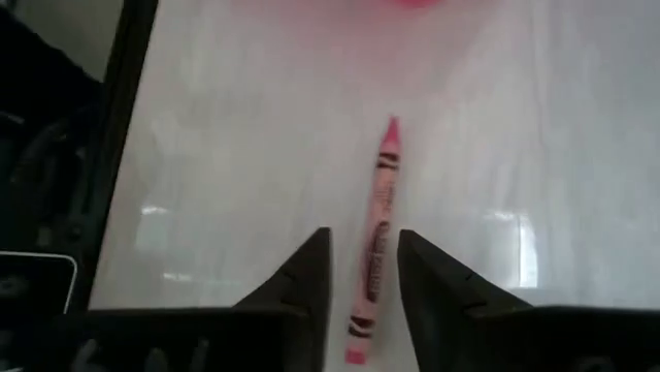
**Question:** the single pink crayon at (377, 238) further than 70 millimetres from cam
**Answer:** yes

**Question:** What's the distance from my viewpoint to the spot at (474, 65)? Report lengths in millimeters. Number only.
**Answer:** 155

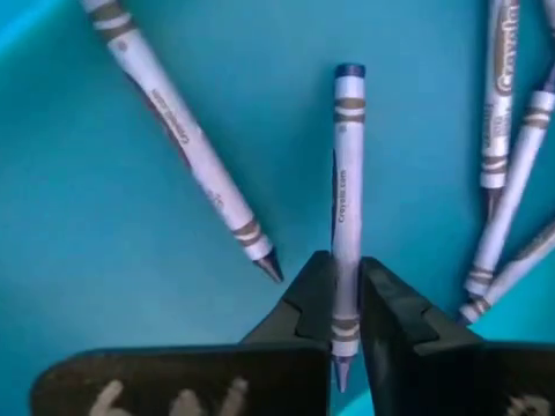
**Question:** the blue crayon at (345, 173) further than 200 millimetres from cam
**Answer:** no

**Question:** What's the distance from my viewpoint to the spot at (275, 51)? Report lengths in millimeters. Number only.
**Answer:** 99

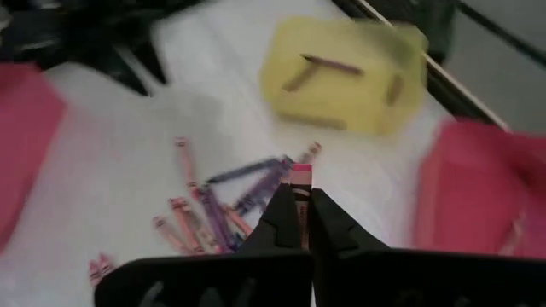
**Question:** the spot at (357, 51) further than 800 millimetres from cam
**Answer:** no

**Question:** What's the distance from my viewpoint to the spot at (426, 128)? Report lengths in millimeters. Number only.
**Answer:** 356

